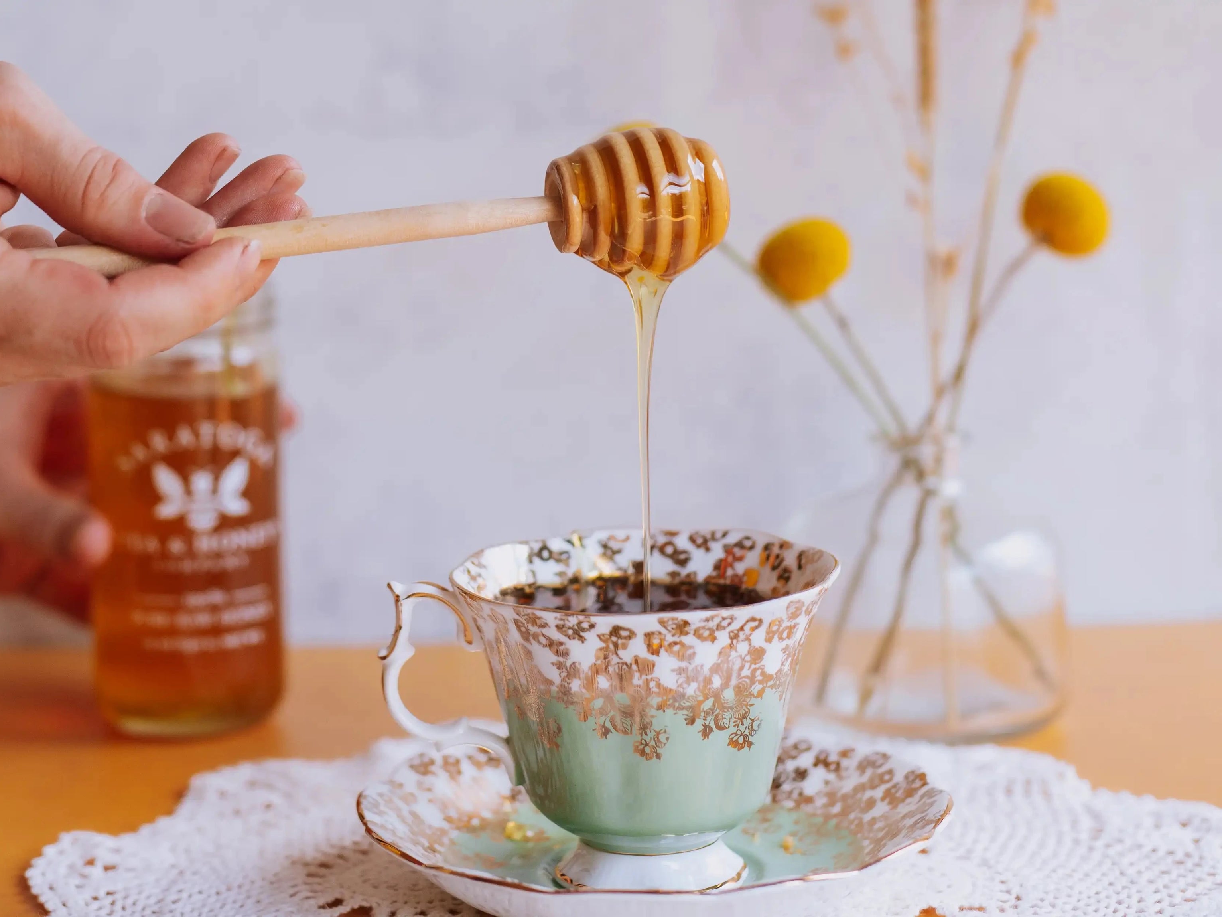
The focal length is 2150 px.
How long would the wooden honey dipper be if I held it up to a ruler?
Approx. 0.158 m
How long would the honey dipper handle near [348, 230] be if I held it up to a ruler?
Approx. 0.121 m
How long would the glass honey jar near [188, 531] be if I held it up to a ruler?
Approx. 0.123 m
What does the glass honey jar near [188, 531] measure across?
Approx. 0.051 m
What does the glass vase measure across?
Approx. 0.082 m
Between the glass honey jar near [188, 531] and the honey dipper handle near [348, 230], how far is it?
Approx. 0.192 m
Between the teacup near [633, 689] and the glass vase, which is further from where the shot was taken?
The glass vase
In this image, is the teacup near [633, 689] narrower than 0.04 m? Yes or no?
No
